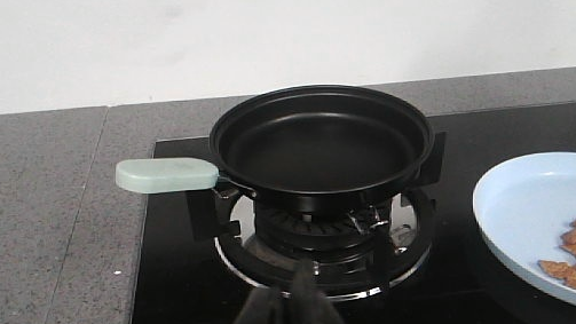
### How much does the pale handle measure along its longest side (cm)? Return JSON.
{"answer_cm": 6.1}

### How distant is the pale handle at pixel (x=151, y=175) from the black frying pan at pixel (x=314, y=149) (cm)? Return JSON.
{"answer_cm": 16.9}

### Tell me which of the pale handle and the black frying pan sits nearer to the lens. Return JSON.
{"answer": "pale handle"}

